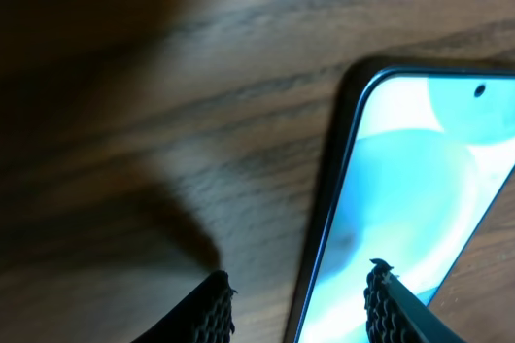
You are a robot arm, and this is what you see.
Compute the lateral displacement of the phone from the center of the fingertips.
For the phone: 44 mm to the right.
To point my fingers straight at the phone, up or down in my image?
Up.
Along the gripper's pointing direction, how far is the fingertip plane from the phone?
15 mm forward.
